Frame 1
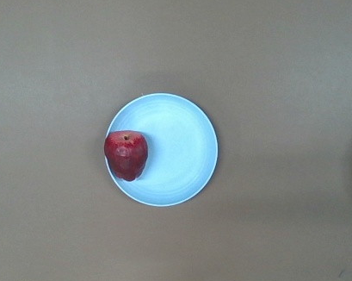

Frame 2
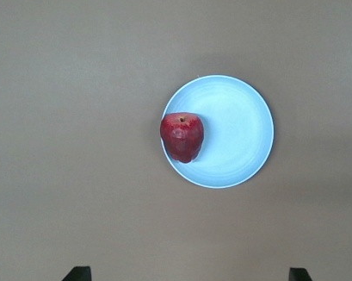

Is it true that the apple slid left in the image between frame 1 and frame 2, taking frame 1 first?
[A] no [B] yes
[A]
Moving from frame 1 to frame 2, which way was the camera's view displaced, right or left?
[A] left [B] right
[A]
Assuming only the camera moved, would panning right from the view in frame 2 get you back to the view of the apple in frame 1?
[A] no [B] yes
[B]
